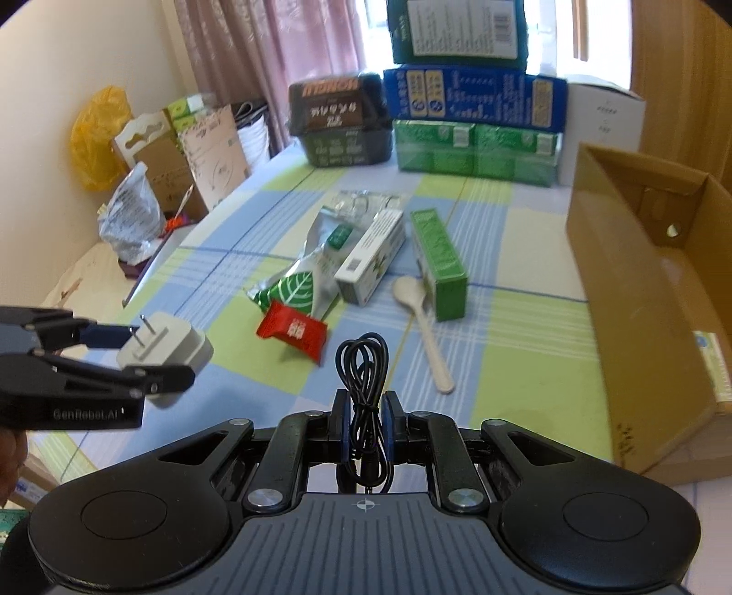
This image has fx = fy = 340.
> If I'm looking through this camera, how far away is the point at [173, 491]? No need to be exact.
Around 2 inches.
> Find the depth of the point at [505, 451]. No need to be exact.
Around 3 inches.
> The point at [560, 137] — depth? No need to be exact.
Around 16 inches.
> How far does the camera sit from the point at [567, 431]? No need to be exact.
Around 9 inches.
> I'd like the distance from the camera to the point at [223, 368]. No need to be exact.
Around 13 inches.
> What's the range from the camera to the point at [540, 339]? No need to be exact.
Around 11 inches.
